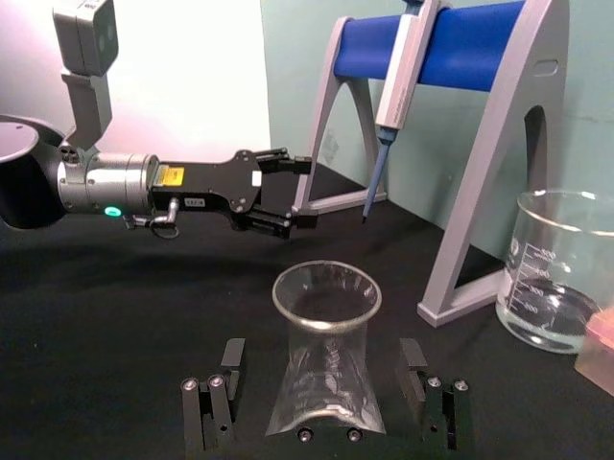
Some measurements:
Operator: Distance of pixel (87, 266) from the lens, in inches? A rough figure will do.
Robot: Estimated at 18 inches.
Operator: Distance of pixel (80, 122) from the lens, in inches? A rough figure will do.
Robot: Estimated at 11 inches.
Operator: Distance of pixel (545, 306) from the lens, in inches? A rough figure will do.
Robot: Estimated at 12 inches.
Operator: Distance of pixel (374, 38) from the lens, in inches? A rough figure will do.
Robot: Estimated at 17 inches.
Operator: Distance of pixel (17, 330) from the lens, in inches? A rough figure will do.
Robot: Estimated at 14 inches.
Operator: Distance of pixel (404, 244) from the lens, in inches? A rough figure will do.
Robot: Estimated at 19 inches.
